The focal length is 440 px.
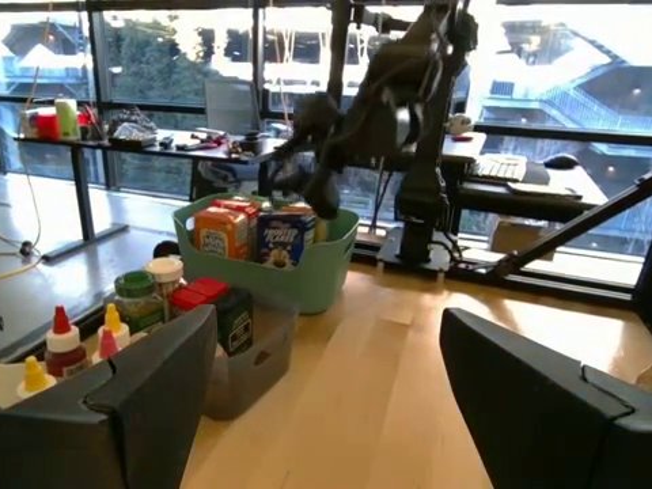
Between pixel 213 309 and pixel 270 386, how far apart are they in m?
0.41

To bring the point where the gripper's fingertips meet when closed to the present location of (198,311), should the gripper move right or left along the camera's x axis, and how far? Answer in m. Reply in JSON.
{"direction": "left", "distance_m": 0.029}

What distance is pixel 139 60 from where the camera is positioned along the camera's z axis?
3.73 metres

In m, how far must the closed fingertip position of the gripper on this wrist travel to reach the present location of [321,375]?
0.43

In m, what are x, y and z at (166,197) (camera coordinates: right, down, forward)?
(-1.506, -0.441, 4.023)

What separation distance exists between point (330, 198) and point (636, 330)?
502 mm

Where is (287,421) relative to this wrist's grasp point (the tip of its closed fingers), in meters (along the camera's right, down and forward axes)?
(-0.040, 0.160, 0.333)

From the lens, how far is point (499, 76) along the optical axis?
10.291ft

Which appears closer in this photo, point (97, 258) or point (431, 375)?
point (431, 375)

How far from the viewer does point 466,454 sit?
16.71 inches

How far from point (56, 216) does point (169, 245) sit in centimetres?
328.7

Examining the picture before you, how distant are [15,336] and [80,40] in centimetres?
318.0

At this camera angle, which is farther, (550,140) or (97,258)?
(550,140)

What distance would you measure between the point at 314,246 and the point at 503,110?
302.2cm

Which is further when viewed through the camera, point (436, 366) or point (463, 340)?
point (436, 366)

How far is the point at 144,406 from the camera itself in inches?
2.54

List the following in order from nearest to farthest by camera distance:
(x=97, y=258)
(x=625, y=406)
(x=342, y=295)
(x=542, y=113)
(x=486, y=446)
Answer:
(x=625, y=406) < (x=486, y=446) < (x=342, y=295) < (x=97, y=258) < (x=542, y=113)

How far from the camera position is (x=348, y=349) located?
22.60 inches

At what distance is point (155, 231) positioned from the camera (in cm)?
326.8

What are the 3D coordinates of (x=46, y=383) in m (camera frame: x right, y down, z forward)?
(-0.210, 0.105, 0.310)

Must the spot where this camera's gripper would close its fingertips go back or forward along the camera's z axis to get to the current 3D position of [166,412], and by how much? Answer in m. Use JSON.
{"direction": "back", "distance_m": 0.037}

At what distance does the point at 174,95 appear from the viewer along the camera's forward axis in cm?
371.6

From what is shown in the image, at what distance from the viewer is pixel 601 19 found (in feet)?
9.47

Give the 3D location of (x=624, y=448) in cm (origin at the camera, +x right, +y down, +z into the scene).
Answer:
(3.7, 2.6, 5.8)

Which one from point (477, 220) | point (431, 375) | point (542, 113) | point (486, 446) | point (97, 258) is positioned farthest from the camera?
point (542, 113)

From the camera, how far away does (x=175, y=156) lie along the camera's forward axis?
2.15 meters

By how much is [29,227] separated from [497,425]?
382.3cm
